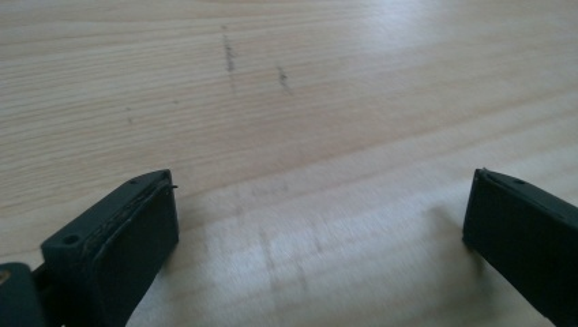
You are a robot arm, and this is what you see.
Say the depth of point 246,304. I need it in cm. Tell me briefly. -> The camera sees point 246,304 at a depth of 9 cm.
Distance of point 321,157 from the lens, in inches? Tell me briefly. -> Measured from the camera, point 321,157 is 4 in away.
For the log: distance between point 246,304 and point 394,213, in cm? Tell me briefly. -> As the crow flies, point 246,304 to point 394,213 is 6 cm.
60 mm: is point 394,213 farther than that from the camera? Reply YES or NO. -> YES
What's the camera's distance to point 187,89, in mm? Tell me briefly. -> Point 187,89 has a depth from the camera of 125 mm.
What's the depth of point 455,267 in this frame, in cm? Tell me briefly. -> The camera is separated from point 455,267 by 9 cm.
